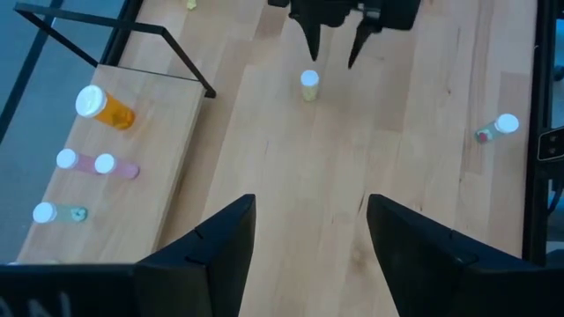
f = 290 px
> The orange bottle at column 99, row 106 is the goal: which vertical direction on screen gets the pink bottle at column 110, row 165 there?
Up
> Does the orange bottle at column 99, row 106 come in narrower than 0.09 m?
Yes
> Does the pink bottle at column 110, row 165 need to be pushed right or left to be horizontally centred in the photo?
Right
